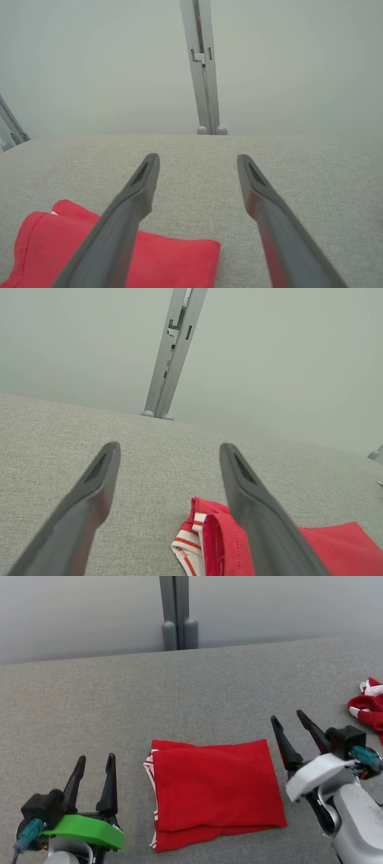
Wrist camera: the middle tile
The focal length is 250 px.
<question>At what distance from the camera does the garment at (350, 573) appear, in meters? A rough figure will do. Digits only.</question>
<answer>0.21</answer>
<question>Which is the more faraway one, the point at (213, 417) or the point at (11, 334)?</question>
<answer>point at (213, 417)</answer>
<question>How far away does the point at (350, 532) sit from the point where this was shot, in meters? A rough figure will do. Digits only.</question>
<answer>0.28</answer>
<question>How much more remote from the camera is the point at (333, 423) than the point at (274, 339), in meters? A rough figure will do. Digits only.</question>
<answer>0.24</answer>
<question>What's the range from the camera to the point at (264, 325), in meters? A rough figure will do. Digits only.</question>
<answer>0.71</answer>
